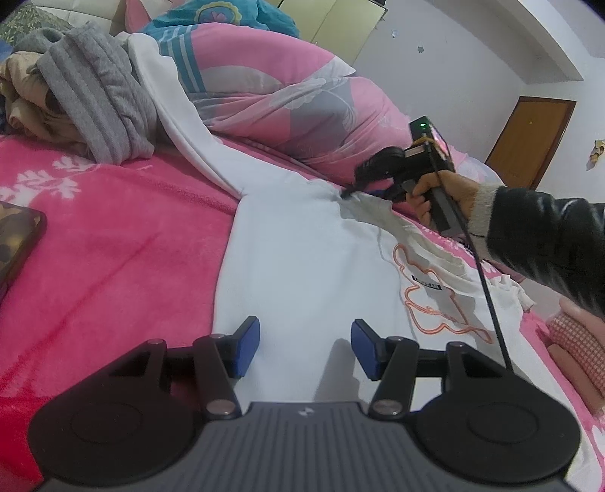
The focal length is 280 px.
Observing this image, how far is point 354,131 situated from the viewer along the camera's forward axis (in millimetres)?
525

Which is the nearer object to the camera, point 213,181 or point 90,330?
point 90,330

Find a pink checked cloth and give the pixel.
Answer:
(578, 340)

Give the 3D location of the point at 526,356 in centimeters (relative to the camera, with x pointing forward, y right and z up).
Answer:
(31.8, 34.6, -15.2)

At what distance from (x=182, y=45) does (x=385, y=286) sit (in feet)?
1.820

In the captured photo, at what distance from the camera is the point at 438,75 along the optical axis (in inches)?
78.93

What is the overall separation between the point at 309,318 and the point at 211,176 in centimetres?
19.4

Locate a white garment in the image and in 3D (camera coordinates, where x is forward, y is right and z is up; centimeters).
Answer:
(302, 265), at (23.4, -0.2, -0.5)

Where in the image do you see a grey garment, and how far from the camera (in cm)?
(94,94), 18.2 cm

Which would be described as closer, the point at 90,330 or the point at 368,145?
the point at 90,330

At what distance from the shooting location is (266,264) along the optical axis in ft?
0.692

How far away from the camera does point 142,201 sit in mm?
202

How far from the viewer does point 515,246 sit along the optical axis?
258 mm

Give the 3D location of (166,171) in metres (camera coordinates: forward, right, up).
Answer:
(0.275, -0.153, 0.097)

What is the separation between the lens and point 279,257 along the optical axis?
8.98 inches

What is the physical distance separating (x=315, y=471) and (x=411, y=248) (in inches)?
16.50

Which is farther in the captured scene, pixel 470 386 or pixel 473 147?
pixel 473 147

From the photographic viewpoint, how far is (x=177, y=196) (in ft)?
0.780

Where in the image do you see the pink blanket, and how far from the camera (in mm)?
(113,246), 145 mm

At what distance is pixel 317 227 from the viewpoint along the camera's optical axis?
0.316m

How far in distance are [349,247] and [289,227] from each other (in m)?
0.075

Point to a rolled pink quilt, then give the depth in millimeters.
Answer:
[284, 94], 475 millimeters

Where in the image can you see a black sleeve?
[548,235]
